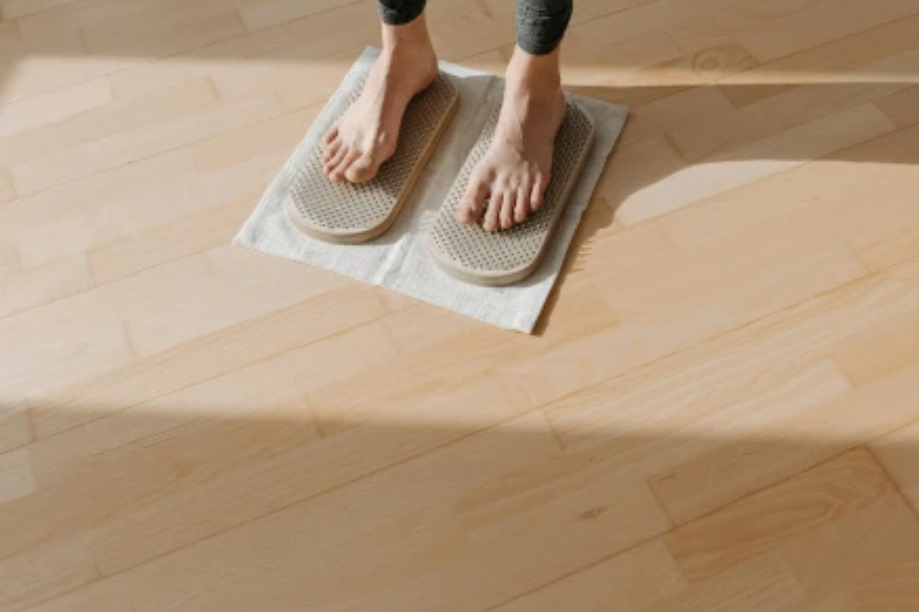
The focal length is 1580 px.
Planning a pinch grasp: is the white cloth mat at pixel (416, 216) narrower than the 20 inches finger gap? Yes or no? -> yes
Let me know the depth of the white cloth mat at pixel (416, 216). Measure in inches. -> Approximately 72 inches.
